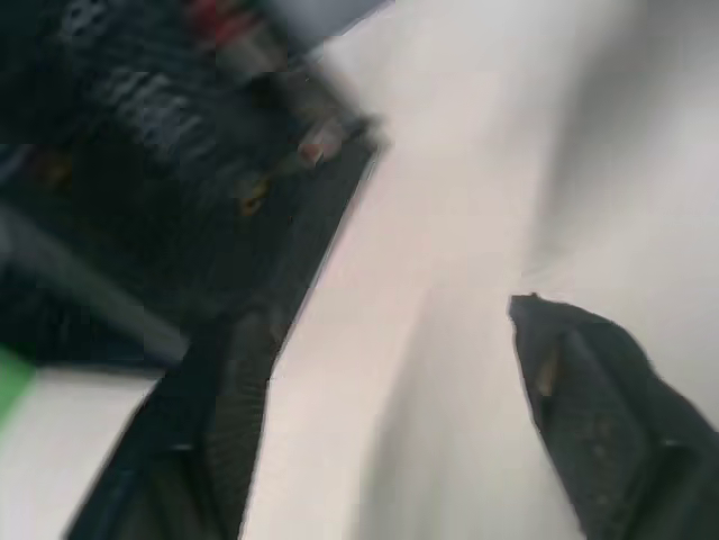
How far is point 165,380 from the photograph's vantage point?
2.65 inches

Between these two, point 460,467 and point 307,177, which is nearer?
point 460,467

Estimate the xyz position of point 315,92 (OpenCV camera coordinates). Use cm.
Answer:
(-2.4, -9.7, 23.8)

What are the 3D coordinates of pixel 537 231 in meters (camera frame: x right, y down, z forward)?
(0.070, -0.016, 0.175)

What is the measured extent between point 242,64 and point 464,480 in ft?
0.637

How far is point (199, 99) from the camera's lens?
0.625 ft

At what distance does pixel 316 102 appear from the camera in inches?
9.38

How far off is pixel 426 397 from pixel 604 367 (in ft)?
0.287

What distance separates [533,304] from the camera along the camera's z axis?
0.089 m

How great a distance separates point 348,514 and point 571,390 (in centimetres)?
8.8

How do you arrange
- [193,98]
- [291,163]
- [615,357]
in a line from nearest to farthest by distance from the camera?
1. [615,357]
2. [193,98]
3. [291,163]

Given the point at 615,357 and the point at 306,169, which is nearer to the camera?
the point at 615,357

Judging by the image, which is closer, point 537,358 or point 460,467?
point 537,358

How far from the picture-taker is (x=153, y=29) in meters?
0.178

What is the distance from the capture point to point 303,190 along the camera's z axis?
22.8cm

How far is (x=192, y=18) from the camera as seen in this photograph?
18.8 cm

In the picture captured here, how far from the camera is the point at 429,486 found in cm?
12.5

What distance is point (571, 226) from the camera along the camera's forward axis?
0.168 m

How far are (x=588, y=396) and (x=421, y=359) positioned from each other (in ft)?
0.308

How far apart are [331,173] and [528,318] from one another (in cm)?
17.6

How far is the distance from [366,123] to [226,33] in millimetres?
96

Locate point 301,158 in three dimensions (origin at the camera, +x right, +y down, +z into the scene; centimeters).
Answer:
(-3.0, -5.9, 22.9)

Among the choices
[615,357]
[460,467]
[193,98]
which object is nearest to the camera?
[615,357]
